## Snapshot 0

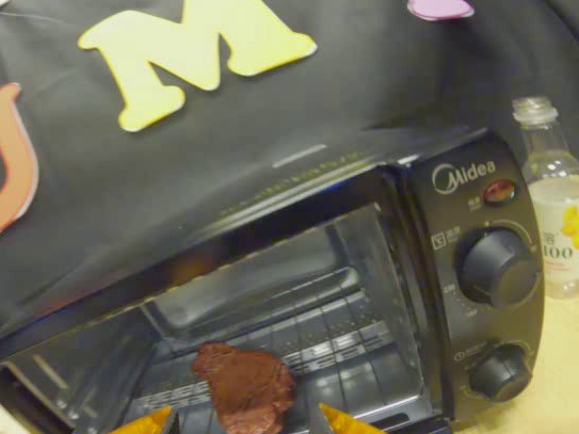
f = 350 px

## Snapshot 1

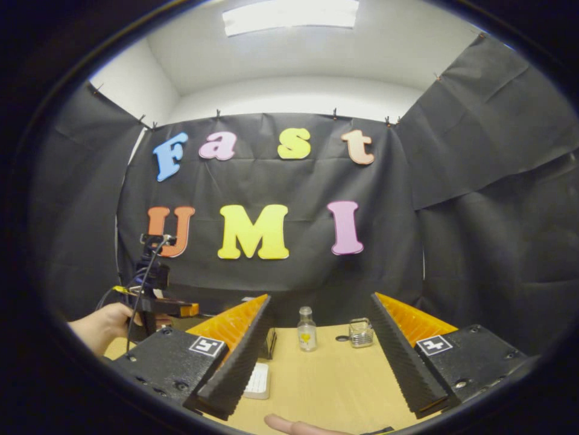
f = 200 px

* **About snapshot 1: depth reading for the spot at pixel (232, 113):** 1.144 metres
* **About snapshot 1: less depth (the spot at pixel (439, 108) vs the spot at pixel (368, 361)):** The spot at pixel (368, 361)
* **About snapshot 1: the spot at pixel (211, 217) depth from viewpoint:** 0.959 metres
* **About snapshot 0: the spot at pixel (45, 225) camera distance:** 0.506 metres
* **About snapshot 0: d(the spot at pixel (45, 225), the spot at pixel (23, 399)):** 0.460 metres
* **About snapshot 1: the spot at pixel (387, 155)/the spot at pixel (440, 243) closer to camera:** The spot at pixel (440, 243)
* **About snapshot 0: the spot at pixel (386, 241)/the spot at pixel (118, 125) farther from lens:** The spot at pixel (118, 125)
